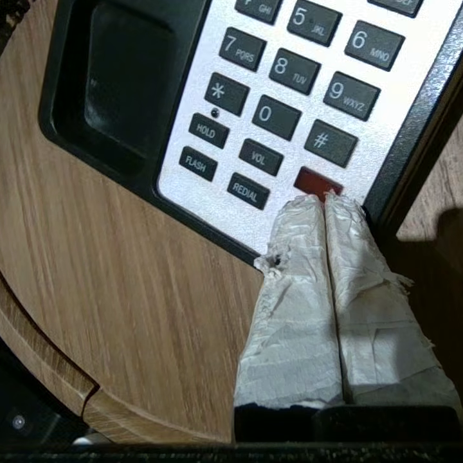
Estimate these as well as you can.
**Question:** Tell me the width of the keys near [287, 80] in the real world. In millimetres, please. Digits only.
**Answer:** 10

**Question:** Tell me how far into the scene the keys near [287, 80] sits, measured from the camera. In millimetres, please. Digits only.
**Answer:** 133

